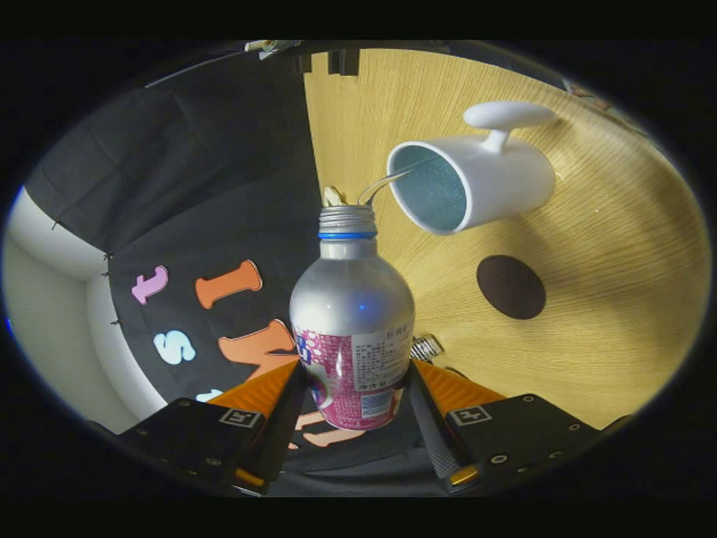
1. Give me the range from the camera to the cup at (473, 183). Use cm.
It's 8.1cm away.
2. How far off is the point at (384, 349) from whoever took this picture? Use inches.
4.0in.
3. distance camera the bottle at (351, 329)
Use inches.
It's roughly 3.8in from the lens.
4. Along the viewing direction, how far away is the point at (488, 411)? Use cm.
The depth is 6.5cm.
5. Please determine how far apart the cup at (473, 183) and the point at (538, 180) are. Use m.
Straight line: 0.051m.
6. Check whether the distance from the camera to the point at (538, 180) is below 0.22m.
yes
